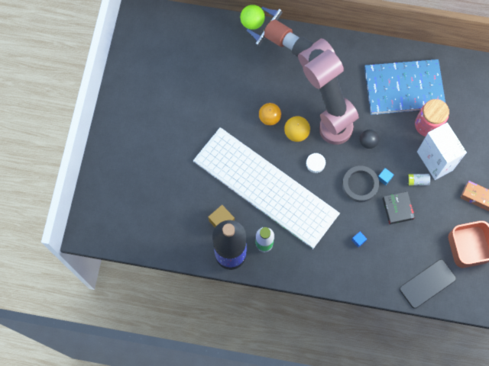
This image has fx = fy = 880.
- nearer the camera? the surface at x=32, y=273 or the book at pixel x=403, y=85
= book at pixel x=403, y=85
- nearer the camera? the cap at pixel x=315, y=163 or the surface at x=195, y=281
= cap at pixel x=315, y=163
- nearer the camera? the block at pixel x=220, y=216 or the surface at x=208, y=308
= block at pixel x=220, y=216
